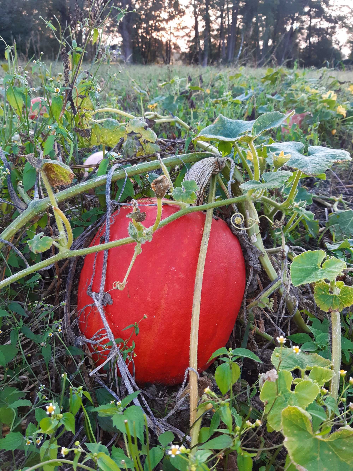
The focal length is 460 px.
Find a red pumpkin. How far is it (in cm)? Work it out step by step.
Location: (166, 291)
Opposite edges: (135, 379), (205, 215)
Size in the image = √((205 − 135)² + (379 − 215)²) = 178 px
Actual size ≈ 33.0 cm
Depth = focal length × actual size / size in the image = 460 × 33.0 / 178 = 85.3 cm
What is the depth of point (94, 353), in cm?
86.8
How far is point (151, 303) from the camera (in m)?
0.827
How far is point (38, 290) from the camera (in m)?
0.982
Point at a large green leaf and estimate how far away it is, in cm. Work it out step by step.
Location: (286, 396)
Opposite edges: (264, 409), (311, 381)
Size in the image = √((311 − 264)² + (409 − 381)²) = 55 px
Actual size ≈ 7.5 cm
Depth = focal length × actual size / size in the image = 460 × 7.5 / 55 = 62.7 cm
